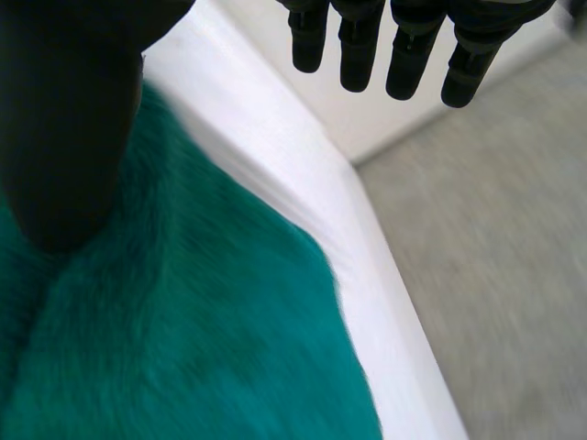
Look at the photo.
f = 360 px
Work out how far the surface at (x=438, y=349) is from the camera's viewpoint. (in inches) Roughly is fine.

about 25 inches

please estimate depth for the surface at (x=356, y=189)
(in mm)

about 786 millimeters

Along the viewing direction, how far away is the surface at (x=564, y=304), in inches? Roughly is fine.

about 22 inches

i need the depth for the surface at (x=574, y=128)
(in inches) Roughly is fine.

about 26 inches

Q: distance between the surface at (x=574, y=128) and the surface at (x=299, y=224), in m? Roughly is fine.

about 0.60 meters

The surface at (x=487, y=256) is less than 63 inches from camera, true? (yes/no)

yes

